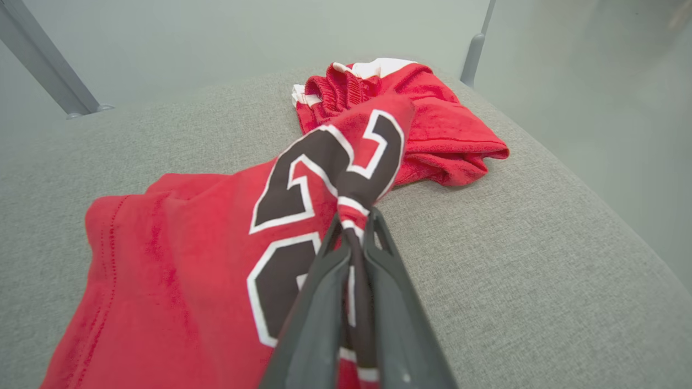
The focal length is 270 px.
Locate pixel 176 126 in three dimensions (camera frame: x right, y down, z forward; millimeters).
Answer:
(-177, -71, 280)

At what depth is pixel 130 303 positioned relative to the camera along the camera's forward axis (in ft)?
0.49

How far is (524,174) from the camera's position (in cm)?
23.5

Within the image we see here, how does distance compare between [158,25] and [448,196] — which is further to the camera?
[158,25]

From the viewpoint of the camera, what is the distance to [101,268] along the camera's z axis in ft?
0.53

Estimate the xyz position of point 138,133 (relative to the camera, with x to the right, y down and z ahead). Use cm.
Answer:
(-21.5, -6.4, 27.5)

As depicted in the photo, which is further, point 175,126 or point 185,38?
point 185,38

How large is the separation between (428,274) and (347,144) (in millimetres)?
111

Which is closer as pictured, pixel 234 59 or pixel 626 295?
pixel 626 295

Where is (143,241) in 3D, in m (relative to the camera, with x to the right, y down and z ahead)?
(-0.119, 0.027, 0.157)

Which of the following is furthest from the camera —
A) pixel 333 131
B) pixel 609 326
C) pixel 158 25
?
pixel 158 25

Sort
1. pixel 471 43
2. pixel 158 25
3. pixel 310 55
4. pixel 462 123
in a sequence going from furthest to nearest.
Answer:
1. pixel 471 43
2. pixel 310 55
3. pixel 158 25
4. pixel 462 123

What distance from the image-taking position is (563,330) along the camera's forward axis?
0.518ft

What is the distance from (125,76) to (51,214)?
0.48m

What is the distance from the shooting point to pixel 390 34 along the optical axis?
25.46 inches

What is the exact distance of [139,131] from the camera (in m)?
0.28

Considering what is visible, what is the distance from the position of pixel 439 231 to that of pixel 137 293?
0.638 ft

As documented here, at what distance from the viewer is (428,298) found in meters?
0.17

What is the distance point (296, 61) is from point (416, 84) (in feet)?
1.41

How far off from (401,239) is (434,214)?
3.6 cm

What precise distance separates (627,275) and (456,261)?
119 mm

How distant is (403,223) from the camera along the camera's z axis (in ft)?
0.65

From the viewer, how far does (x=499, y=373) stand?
0.15 meters
